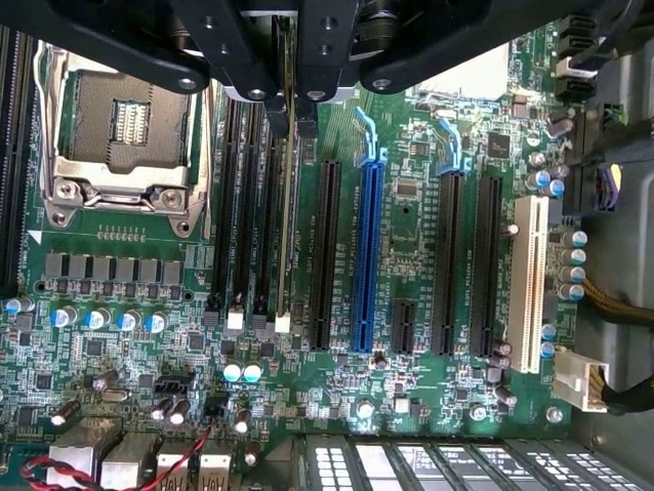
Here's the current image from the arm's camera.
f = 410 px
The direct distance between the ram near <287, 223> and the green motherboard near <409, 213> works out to 6.1 centimeters.
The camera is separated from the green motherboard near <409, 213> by 20.2 centimeters.
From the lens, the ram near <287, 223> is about 19.0 centimeters away.
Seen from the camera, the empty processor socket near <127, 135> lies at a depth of 18.6 centimeters.
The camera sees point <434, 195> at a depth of 20.3 centimeters.
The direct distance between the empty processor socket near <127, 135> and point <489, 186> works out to 17.4 centimeters.
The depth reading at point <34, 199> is 18.3 centimeters.
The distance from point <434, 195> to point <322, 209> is 5.8 centimeters.
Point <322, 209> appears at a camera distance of 19.0 centimeters.
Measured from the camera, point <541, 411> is 20.7 centimeters away.
